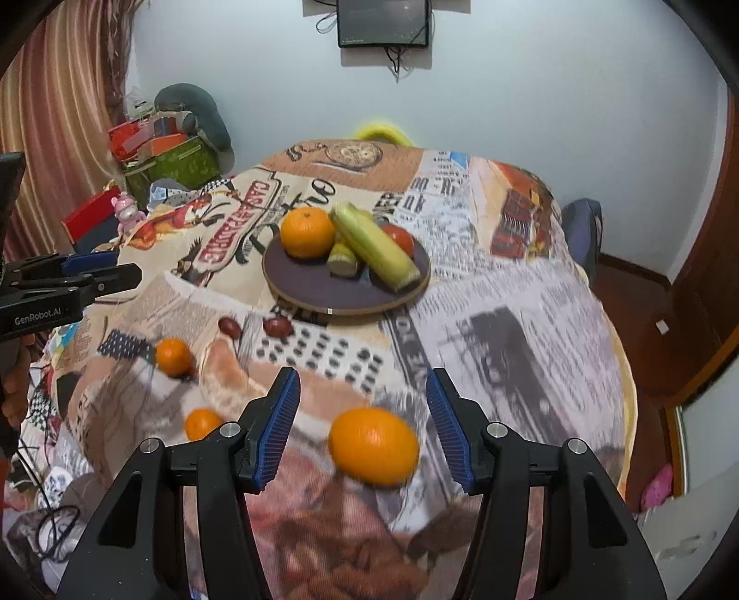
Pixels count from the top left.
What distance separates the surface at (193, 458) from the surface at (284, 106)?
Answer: 156.3 cm.
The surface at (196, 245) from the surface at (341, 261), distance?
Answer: 23.5 cm.
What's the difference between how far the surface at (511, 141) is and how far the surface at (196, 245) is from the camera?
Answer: 66.4 cm.
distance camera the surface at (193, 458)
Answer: 6.3 cm.
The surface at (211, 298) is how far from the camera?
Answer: 30.1 cm.
